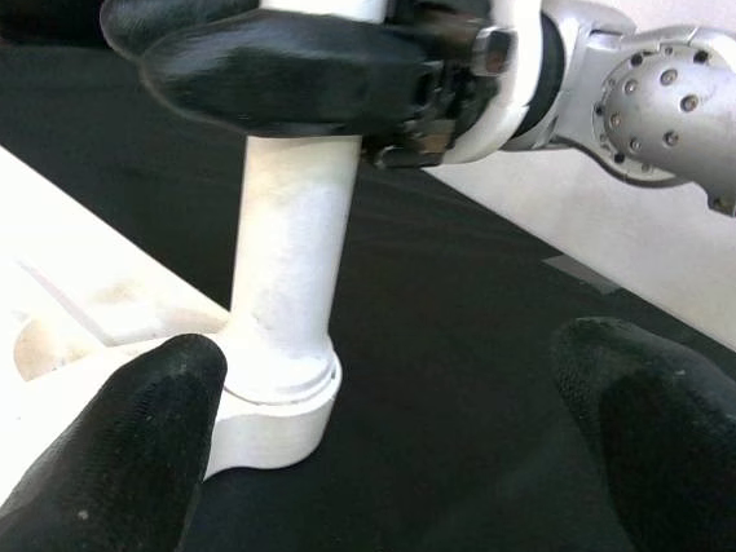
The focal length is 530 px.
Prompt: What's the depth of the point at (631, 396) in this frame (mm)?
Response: 78

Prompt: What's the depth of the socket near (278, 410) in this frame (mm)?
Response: 220

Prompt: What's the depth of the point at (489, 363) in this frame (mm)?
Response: 337

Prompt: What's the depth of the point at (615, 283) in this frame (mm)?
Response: 486

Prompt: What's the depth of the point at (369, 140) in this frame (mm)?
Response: 181

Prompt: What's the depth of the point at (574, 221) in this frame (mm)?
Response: 514

